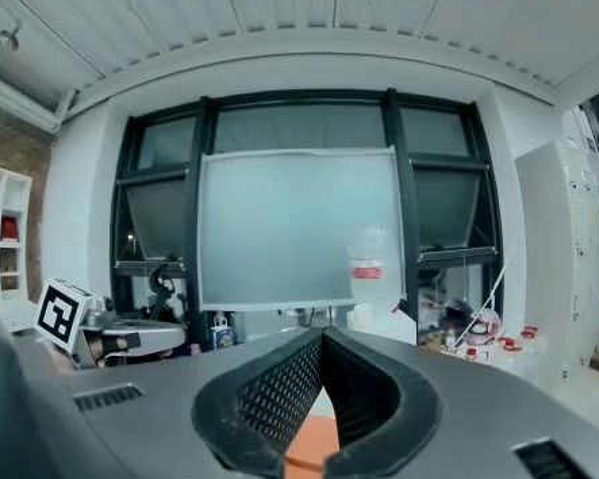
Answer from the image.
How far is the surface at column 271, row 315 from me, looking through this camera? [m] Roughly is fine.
I'd estimate 1.6m.
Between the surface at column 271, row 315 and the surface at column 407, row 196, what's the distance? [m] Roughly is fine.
1.4m
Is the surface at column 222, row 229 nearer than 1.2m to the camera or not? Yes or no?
no
